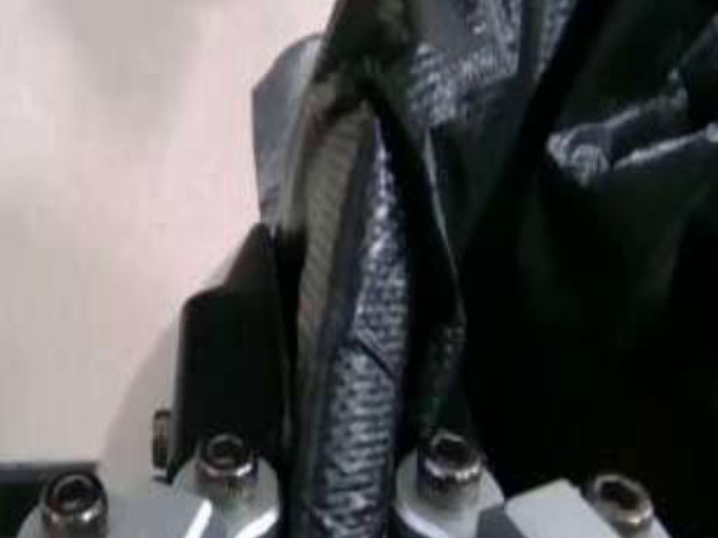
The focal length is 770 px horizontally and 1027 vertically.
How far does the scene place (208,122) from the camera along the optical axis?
42.3cm

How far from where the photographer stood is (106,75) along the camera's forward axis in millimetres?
385

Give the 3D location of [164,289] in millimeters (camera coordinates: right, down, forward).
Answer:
(-122, 10, 466)

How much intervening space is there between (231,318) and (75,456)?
0.435m

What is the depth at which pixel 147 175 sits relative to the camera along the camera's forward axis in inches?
16.61

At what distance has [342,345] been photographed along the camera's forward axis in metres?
0.105

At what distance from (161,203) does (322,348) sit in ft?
1.143

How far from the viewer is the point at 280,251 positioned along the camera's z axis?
0.410 feet

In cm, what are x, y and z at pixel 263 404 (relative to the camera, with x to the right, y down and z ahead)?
(-1.4, 1.5, 11.2)

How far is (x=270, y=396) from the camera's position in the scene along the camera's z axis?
0.113 m

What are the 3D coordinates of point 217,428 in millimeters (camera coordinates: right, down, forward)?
(-20, 17, 108)

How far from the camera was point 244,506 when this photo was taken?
0.326 ft

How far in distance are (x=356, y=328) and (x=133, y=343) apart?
0.400 metres

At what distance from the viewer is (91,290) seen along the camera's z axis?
0.443 meters

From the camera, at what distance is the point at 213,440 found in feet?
0.335

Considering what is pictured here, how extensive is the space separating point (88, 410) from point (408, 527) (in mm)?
433

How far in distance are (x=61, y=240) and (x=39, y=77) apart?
0.079 meters
